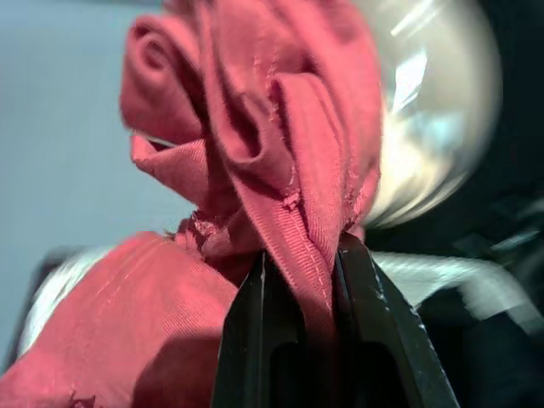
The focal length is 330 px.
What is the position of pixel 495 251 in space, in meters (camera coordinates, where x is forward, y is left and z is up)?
(0.347, -0.235, -0.047)

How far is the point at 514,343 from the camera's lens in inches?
11.03

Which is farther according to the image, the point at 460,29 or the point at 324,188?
the point at 460,29

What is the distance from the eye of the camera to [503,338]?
28.1 cm

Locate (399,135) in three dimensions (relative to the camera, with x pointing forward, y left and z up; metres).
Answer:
(0.308, -0.119, 0.066)

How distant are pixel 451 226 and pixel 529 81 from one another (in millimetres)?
157

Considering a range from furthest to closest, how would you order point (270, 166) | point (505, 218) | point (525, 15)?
1. point (505, 218)
2. point (525, 15)
3. point (270, 166)

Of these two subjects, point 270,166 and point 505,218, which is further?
point 505,218

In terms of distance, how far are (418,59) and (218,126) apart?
25.3cm

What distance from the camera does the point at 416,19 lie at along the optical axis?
26.1 centimetres

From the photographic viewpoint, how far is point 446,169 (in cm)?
31.7

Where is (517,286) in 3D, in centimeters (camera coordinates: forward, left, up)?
(35.3, -26.3, -8.6)

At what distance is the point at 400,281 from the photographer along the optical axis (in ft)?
0.99

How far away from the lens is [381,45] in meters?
0.28

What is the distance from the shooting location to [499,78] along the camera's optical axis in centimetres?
26.2

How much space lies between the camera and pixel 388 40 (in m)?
0.28

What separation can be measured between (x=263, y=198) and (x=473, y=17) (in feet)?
0.88

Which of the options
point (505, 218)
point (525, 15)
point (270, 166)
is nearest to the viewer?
point (270, 166)

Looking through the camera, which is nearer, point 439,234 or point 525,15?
point 525,15

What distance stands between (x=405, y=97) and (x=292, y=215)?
25.5 centimetres

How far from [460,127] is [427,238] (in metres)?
0.14

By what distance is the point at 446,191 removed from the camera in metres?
0.33

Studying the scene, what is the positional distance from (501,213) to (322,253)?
0.32 metres
